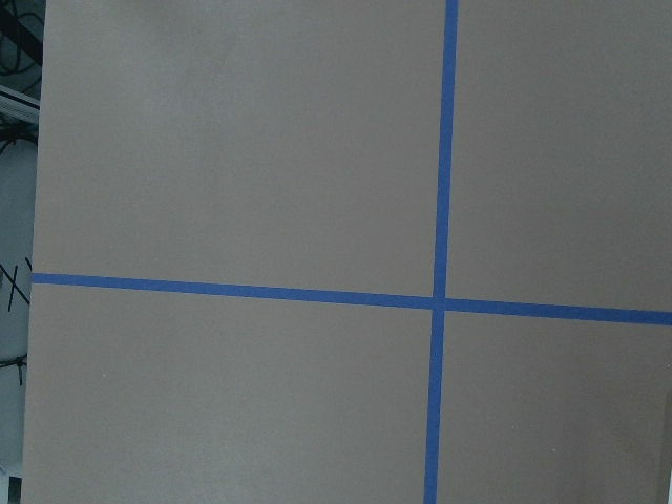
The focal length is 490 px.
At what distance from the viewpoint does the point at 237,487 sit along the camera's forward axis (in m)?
0.431

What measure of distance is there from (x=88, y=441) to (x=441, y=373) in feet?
1.114

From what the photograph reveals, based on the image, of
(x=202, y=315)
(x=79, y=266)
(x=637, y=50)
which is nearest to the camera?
(x=637, y=50)

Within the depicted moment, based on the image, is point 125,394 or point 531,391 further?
point 125,394

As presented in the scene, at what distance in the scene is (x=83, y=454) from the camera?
18.37 inches

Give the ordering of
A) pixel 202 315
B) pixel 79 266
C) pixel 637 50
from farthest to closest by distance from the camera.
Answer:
pixel 79 266, pixel 202 315, pixel 637 50

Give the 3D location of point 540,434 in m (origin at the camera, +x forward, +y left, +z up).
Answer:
(0.377, -0.158, -0.139)

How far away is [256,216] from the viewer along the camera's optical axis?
1.422ft

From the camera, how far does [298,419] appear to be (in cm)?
42.1

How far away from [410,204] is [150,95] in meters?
0.265

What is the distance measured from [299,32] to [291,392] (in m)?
0.315

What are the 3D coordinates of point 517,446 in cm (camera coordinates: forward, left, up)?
(38.1, -14.1, -15.0)

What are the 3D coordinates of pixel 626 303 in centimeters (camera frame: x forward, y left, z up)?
(36.6, -21.8, -3.7)

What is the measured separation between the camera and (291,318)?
42.4 centimetres

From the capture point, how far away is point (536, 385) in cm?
37.9

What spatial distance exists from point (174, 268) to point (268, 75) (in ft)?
0.637

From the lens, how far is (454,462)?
39.1cm

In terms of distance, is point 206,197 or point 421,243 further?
point 206,197

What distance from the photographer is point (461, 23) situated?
39.8 cm

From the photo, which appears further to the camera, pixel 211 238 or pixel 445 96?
pixel 211 238

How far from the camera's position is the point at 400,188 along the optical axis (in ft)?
1.331

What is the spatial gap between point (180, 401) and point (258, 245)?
6.34 inches

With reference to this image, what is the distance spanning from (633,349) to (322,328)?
0.787 ft
